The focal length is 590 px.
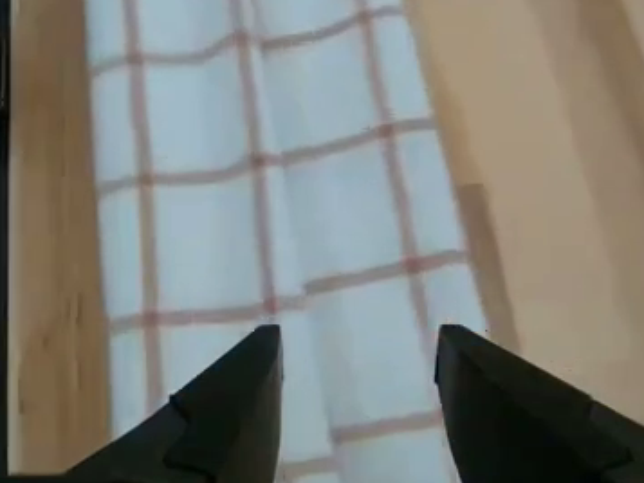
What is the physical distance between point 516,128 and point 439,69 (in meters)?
0.05

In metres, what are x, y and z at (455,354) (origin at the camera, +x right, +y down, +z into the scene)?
(0.021, 0.018, 0.094)

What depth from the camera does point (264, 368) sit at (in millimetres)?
83

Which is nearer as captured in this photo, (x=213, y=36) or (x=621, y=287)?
(x=621, y=287)

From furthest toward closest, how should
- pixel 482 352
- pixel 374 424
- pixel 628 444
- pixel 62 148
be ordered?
1. pixel 62 148
2. pixel 374 424
3. pixel 482 352
4. pixel 628 444

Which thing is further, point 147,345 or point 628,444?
point 147,345

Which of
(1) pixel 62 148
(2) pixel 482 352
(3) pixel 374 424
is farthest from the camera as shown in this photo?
(1) pixel 62 148

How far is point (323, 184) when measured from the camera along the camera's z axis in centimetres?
28.1

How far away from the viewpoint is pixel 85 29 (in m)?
0.32

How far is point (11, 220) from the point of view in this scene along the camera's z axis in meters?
0.28

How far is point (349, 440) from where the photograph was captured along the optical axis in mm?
245

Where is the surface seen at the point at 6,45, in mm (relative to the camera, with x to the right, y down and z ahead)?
(-172, -107, 314)

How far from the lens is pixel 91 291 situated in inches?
10.69

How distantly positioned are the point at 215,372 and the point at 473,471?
0.04m

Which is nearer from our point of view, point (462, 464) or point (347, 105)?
point (462, 464)

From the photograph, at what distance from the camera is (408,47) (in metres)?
0.30

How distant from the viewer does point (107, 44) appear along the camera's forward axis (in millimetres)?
311

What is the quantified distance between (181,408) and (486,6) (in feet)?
0.96

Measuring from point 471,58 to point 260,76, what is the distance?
0.351 feet

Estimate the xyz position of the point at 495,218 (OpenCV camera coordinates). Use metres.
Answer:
(0.079, -0.010, 0.271)

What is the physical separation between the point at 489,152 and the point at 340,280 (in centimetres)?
9.5

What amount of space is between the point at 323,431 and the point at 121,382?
9.3 cm

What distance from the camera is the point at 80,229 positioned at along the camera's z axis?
281mm
